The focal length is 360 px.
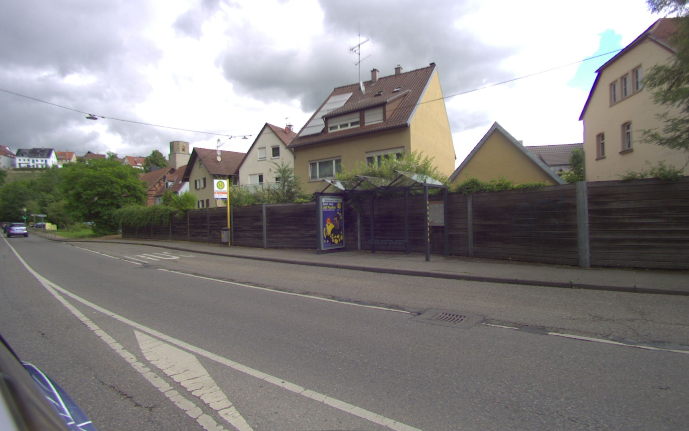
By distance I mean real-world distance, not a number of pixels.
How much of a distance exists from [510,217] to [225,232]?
13964 millimetres

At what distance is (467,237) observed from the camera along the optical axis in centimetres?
1134

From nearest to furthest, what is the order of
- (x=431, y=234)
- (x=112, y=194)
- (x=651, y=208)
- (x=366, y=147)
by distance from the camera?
(x=651, y=208), (x=431, y=234), (x=366, y=147), (x=112, y=194)

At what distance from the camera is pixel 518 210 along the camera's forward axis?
10016mm

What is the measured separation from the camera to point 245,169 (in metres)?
38.5

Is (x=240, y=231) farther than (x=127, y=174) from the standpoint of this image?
No

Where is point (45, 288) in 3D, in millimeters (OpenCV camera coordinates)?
(-7450, 1828, 9066)

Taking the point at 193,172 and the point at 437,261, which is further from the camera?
the point at 193,172

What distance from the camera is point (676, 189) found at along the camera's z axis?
309 inches

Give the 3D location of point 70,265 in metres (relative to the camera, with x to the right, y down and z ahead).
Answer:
(-10.90, 2.04, 14.55)

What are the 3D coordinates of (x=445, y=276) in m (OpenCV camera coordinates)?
(2.58, 1.46, 8.65)

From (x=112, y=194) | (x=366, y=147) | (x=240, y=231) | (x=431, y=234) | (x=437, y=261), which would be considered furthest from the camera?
(x=112, y=194)

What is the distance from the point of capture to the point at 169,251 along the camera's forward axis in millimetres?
20114

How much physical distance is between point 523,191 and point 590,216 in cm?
172

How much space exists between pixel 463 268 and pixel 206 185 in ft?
126

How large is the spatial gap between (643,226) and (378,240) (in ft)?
26.1

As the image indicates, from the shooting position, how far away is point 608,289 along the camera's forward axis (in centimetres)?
691

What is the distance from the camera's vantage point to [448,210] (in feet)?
38.2

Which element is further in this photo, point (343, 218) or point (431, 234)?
point (343, 218)

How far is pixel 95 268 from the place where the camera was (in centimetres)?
1359

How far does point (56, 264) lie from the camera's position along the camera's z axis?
15167 millimetres

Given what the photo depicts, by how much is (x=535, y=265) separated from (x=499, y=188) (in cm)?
231

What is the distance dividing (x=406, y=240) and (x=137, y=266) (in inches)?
414
